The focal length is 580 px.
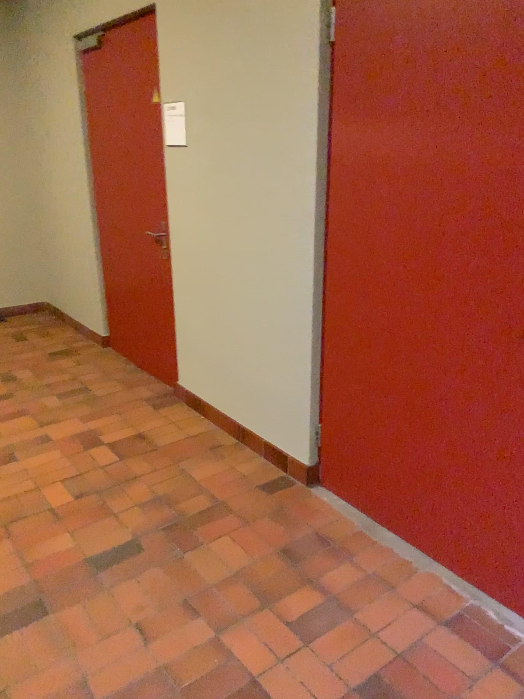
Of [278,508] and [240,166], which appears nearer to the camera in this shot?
[278,508]

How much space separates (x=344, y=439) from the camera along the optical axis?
8.23ft

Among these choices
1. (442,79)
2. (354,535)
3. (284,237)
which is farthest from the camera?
(284,237)

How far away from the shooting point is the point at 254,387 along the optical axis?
296cm

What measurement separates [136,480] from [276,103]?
5.89ft

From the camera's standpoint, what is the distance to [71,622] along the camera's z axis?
1.91 m

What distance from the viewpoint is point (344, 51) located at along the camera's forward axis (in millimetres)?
2070

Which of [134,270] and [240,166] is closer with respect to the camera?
[240,166]

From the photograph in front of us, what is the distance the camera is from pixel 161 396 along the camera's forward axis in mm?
3666

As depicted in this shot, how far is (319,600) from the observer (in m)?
2.01

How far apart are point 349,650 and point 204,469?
47.5 inches

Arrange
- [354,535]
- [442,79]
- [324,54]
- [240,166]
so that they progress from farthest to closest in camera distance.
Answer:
1. [240,166]
2. [354,535]
3. [324,54]
4. [442,79]

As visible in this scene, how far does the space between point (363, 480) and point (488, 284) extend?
1.05 metres

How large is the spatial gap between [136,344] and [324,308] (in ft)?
6.67

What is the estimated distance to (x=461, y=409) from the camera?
197 centimetres

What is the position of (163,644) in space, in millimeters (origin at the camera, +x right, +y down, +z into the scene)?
(-307, 957, 1834)

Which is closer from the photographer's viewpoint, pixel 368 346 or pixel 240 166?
pixel 368 346

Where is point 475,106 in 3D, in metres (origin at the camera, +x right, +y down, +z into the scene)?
(0.63, -0.69, 1.70)

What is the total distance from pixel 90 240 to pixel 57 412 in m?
1.70

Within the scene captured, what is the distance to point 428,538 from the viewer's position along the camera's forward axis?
7.18 ft

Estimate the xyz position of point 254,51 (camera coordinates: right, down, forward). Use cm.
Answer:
(-3, -123, 246)

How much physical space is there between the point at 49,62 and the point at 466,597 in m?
4.49

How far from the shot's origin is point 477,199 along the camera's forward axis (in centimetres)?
175
